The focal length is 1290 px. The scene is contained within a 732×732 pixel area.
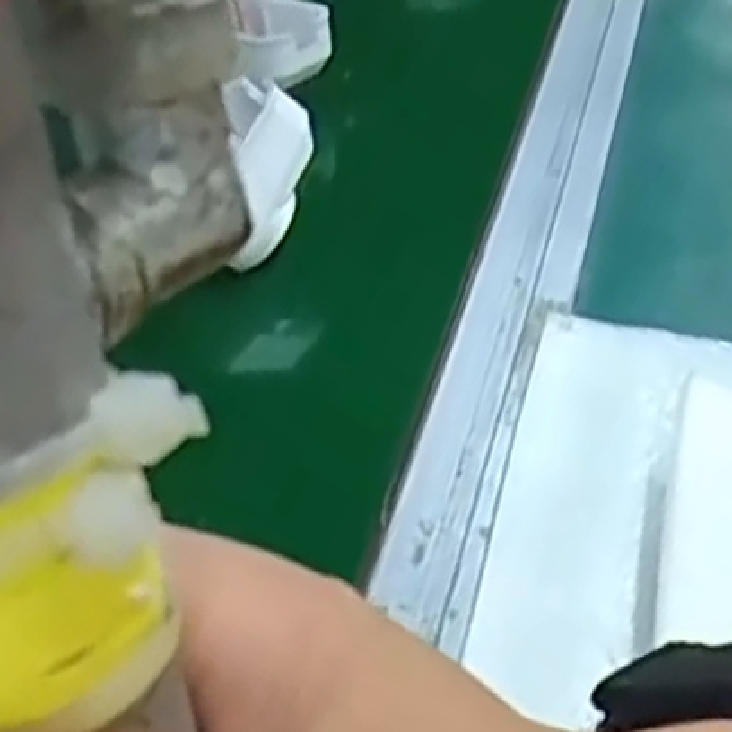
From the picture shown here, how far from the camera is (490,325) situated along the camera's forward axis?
19.09 inches

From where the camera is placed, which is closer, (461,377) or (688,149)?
(461,377)

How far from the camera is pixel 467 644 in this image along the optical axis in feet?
1.210

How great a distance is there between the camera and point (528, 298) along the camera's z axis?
49.7cm

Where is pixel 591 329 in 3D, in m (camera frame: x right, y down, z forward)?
(0.081, -0.013, 0.461)

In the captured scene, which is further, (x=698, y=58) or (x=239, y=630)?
(x=698, y=58)

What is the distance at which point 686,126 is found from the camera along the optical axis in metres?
0.599

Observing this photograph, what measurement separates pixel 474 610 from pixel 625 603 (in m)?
0.044

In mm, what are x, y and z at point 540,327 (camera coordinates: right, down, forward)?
(65, -14, 471)

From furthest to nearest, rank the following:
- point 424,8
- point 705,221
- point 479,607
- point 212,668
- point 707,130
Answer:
point 424,8
point 707,130
point 705,221
point 479,607
point 212,668

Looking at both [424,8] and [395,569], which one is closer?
[395,569]

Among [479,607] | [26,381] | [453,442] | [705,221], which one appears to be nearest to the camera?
[26,381]

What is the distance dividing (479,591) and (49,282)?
1.016 feet

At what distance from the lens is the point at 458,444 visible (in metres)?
0.434

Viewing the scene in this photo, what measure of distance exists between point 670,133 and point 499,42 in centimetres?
24.6

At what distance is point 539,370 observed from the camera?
450mm

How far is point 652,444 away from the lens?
1.344ft

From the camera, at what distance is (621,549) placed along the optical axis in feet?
1.265

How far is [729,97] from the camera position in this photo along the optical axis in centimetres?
61.9

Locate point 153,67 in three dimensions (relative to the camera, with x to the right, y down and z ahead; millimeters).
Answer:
(-16, -23, 99)

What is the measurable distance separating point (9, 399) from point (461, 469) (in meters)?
0.347

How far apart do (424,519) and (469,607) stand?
0.117 feet

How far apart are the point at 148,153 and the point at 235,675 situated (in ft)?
0.149
